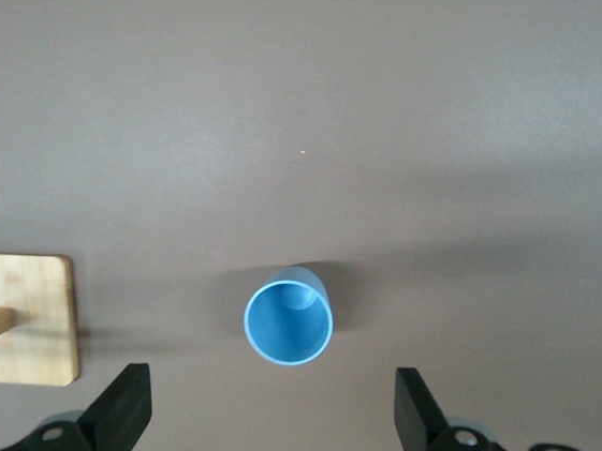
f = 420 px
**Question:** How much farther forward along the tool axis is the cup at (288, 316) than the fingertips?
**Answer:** 11.5 in

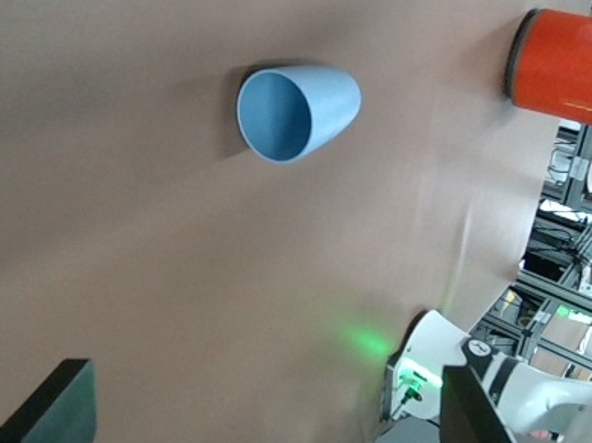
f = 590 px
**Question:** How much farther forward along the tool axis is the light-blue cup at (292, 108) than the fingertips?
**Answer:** 14.4 in

